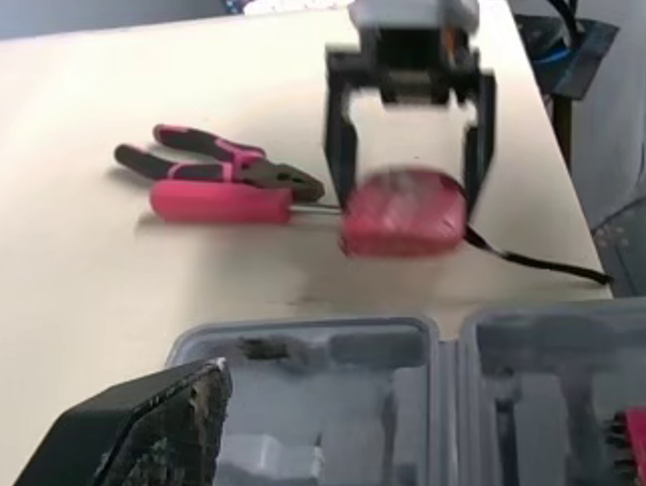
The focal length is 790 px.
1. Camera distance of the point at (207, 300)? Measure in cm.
41.5
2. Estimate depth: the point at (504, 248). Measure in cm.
40.3
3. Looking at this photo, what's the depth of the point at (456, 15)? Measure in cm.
34.8
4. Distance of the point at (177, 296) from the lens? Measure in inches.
16.7
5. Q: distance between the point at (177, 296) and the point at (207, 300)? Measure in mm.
19
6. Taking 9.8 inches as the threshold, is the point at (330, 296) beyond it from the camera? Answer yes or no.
yes
